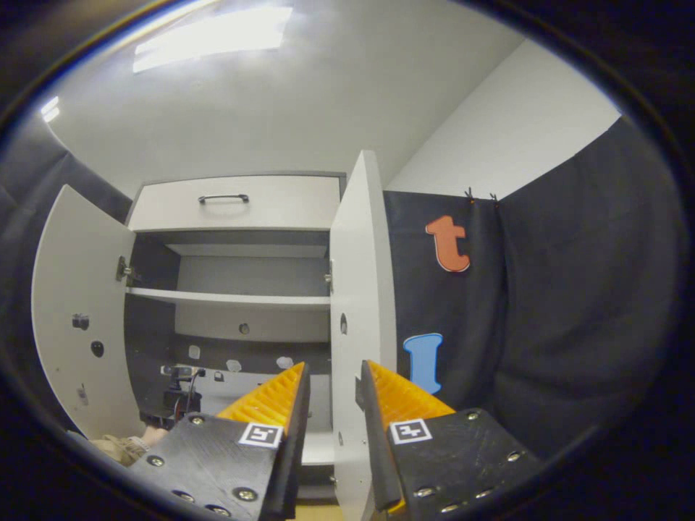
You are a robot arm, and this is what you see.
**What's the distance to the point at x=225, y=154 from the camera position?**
170.6 centimeters

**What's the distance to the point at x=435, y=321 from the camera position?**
78.0 centimeters

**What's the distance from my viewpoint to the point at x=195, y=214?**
42.4 centimeters

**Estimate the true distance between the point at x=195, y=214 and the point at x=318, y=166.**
196.1 centimeters

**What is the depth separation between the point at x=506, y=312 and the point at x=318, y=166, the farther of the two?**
132.9 centimeters

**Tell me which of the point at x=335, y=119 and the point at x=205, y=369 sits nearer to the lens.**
The point at x=205, y=369

